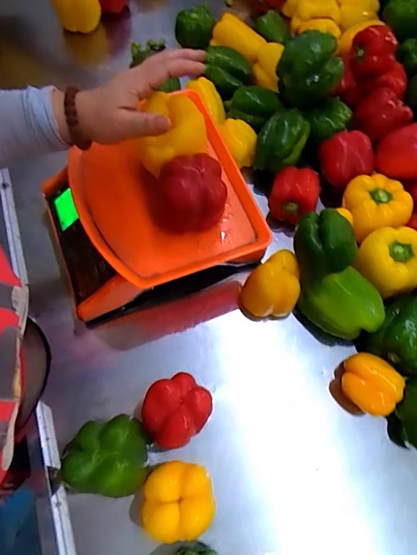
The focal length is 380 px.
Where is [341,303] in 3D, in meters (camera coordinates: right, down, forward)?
(0.183, 0.036, 0.517)

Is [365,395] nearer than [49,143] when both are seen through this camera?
No

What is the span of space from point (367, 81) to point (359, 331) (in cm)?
47.5

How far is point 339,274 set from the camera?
0.52 meters

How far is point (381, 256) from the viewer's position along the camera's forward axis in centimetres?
52.0

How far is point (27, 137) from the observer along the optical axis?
40.2cm

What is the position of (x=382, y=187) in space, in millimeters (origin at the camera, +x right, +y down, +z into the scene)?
(272, -141, 590)

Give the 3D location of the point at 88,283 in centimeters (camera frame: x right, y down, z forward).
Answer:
(-17.3, 0.8, 54.1)

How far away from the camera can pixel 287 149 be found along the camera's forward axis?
1.969 feet

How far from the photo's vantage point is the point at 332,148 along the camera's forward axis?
63.2 cm

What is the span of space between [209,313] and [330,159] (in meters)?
0.33

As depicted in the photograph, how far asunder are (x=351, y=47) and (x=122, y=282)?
575mm

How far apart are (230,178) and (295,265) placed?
0.15m

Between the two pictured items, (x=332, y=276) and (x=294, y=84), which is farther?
(x=294, y=84)

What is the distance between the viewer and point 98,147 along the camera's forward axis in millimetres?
541

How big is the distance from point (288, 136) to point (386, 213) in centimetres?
19.0

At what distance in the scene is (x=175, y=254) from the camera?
0.48 metres

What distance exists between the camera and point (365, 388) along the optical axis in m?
0.49

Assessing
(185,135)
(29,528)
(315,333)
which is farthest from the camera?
(29,528)

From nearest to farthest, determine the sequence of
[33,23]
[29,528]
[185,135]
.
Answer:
[185,135], [33,23], [29,528]

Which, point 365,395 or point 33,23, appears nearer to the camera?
point 365,395

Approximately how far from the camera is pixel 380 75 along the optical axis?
2.223 feet

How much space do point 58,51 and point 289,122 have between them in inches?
22.51
